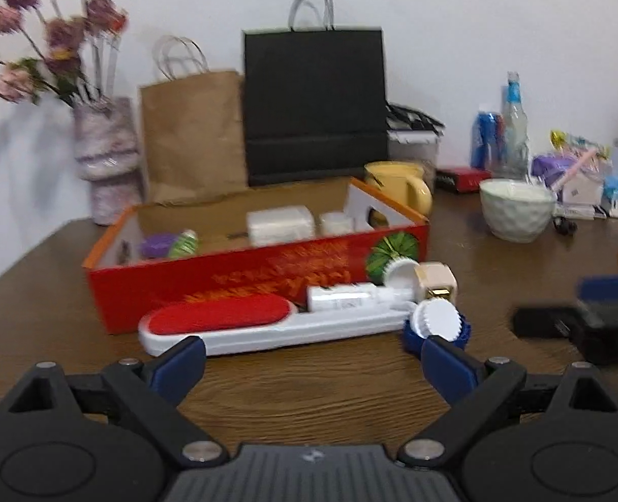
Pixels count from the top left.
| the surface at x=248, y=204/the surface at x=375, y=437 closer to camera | surface at x=375, y=437 |
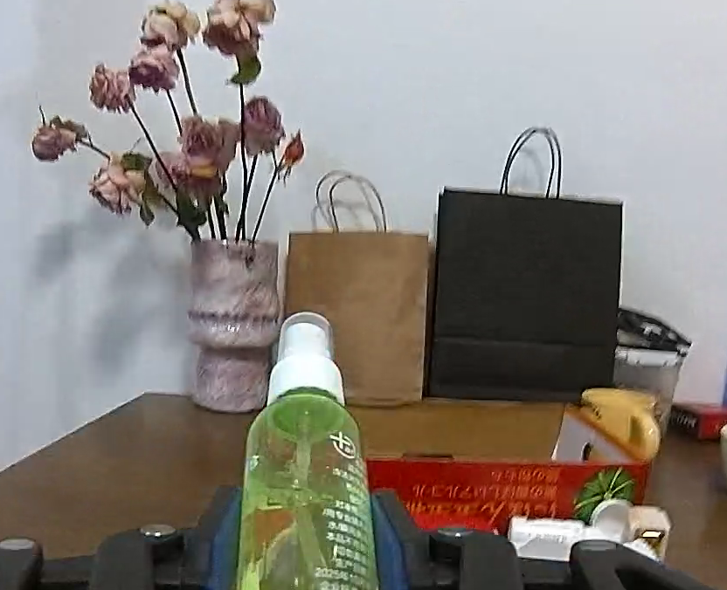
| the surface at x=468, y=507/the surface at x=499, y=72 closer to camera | surface at x=468, y=507 |
